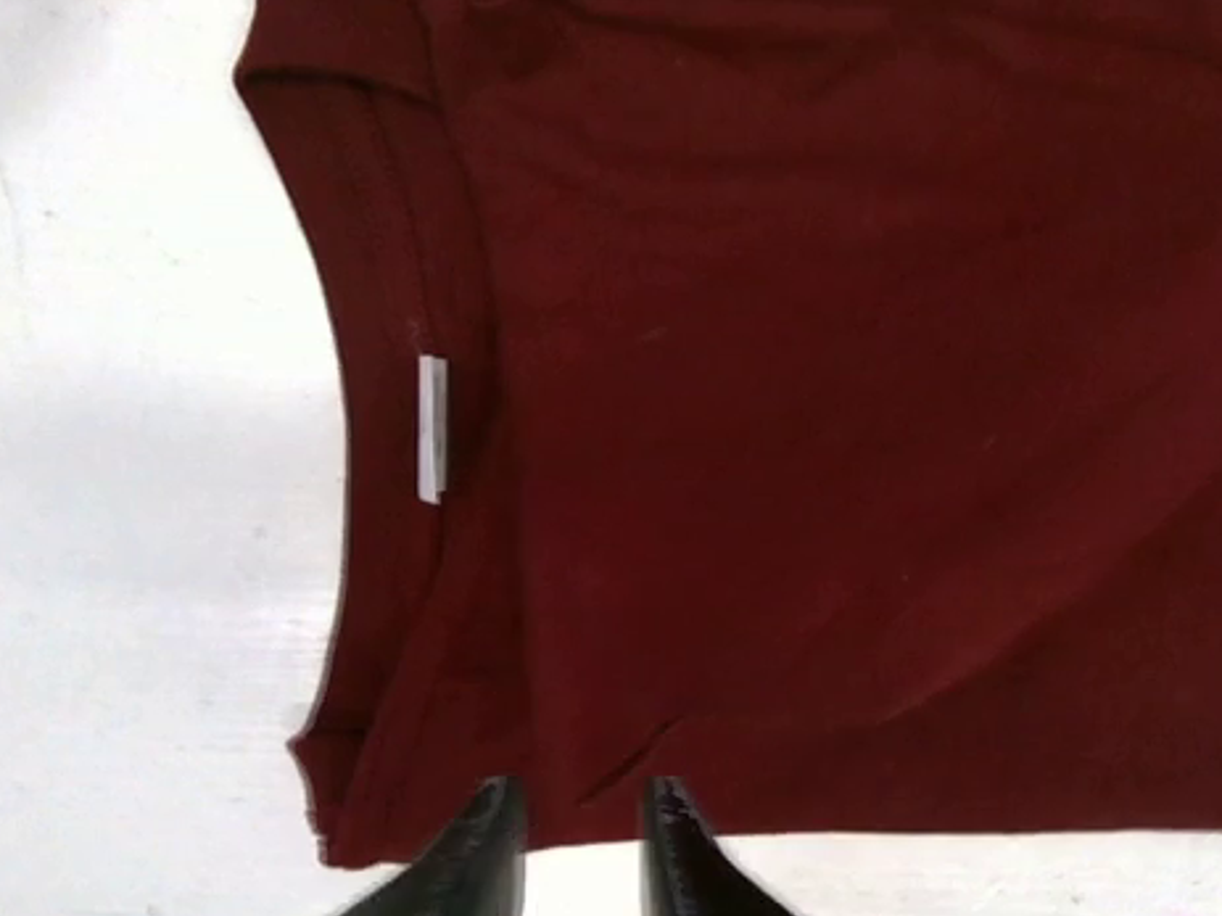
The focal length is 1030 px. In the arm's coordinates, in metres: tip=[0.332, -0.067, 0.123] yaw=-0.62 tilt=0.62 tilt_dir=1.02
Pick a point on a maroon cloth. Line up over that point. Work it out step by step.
Maroon cloth: at (959, 355)
Spot straight below the gripper: (618, 624)
Gap right in the picture ≈ 0.076 m
Gap up in the picture ≈ 0.064 m
Picture right, in the arm's axes = (cos(yaw), sin(yaw)) = (cos(-0.62), sin(-0.62)) = (0.814, -0.581)
Picture up, in the arm's axes = (-sin(yaw), cos(yaw)) = (0.581, 0.814)
Move = gap right * picture right + gap up * picture up = 0.076 * (0.814, -0.581) + 0.064 * (0.581, 0.814) = (0.099, 0.008) m
Target = tip + move = (0.332, -0.067) + (0.099, 0.008) = (0.431, -0.059) m
Distance to move = sqrt(0.099^2 + 0.008^2) = 0.099 m
Lined up already (within 0.02 m)? 0.099 >= 0.02, so no
